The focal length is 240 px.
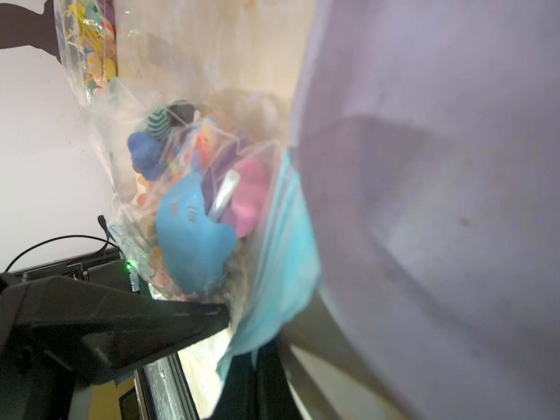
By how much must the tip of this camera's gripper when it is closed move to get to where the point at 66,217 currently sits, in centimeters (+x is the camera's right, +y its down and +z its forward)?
(-49.6, -3.2, 41.0)

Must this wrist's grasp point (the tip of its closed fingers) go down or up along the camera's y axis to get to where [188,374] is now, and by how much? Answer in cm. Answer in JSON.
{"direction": "down", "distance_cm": 9.5}

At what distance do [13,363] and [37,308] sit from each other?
0.054 ft

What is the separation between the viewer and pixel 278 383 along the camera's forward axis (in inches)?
2.60

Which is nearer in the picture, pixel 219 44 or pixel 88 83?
pixel 219 44

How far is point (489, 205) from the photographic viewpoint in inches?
1.55

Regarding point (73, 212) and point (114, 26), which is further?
point (73, 212)

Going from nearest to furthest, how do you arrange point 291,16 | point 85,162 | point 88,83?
1. point 291,16
2. point 88,83
3. point 85,162

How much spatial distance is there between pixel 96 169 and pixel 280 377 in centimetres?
61.4

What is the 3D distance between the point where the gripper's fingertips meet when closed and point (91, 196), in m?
0.61

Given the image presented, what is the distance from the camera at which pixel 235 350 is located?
79 millimetres

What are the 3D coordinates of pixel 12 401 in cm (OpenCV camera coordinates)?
(-8.9, 6.0, 7.1)

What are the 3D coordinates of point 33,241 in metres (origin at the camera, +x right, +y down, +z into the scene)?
(-0.568, 0.068, 0.487)

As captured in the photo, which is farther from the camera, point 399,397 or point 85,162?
point 85,162

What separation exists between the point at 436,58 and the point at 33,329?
0.14 m

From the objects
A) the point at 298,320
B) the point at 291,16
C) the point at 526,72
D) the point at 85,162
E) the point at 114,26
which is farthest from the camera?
the point at 85,162

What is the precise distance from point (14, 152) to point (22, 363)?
1.790ft

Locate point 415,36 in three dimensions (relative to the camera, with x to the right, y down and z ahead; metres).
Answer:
(0.022, -0.026, 0.040)

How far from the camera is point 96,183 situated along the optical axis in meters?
0.51

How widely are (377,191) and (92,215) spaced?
0.69 m

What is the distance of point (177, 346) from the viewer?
116 mm

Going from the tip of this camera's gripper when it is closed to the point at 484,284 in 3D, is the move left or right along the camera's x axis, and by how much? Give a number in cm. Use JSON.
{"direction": "right", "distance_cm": 4.2}

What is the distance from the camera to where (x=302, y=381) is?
0.09m

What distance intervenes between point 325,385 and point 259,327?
0.03 m

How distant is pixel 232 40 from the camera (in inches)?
3.22

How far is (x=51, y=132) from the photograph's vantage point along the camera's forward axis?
0.42 meters

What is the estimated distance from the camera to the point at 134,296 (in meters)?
0.10
